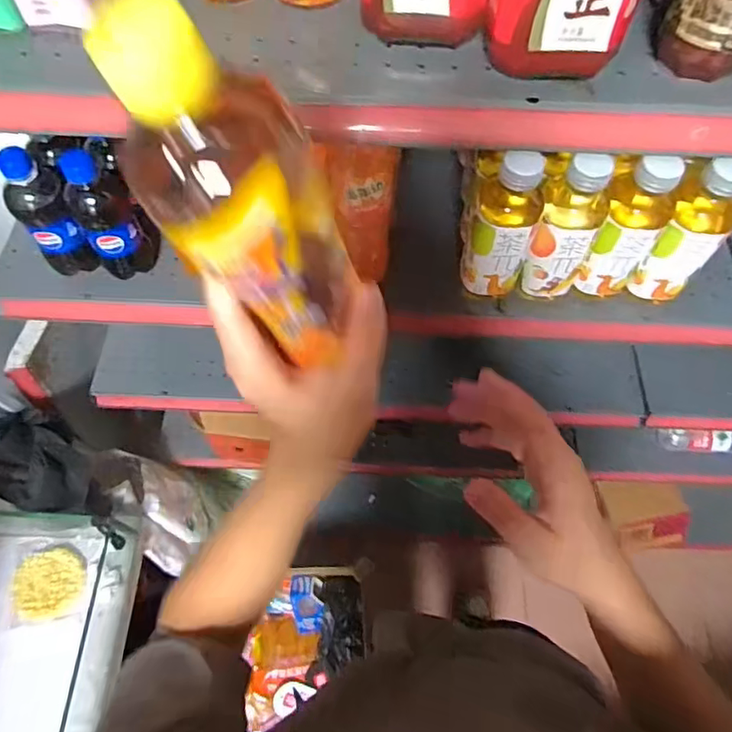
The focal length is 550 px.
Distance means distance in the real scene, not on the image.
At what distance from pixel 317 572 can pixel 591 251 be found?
949mm

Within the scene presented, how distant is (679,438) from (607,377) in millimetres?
302

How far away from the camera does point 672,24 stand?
38.9 cm

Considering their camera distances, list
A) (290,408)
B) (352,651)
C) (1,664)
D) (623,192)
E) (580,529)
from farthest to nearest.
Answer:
(352,651) > (1,664) > (623,192) > (580,529) > (290,408)

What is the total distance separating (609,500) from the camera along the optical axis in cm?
132.0

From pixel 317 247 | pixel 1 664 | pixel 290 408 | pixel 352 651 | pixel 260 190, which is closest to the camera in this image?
pixel 260 190

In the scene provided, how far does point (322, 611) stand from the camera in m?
1.208

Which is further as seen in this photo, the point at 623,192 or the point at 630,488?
the point at 630,488

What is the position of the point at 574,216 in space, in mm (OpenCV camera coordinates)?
(206, -148, 544)

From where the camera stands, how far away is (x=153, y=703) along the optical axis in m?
0.376

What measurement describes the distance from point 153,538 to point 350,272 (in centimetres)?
91.5

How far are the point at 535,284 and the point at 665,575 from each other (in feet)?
5.261

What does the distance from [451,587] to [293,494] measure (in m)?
1.376

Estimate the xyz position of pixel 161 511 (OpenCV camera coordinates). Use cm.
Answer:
(-39.0, 27.8, 105.1)

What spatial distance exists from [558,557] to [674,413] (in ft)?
2.373

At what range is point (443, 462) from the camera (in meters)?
1.224

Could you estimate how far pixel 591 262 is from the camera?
23.82 inches

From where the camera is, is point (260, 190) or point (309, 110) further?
point (309, 110)

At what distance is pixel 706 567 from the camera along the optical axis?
172.9 cm

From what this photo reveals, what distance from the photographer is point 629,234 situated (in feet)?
1.828

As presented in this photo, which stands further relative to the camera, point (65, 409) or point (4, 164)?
point (65, 409)

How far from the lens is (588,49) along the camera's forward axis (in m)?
0.377

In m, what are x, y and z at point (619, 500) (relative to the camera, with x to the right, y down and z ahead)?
(0.603, 0.319, 1.313)
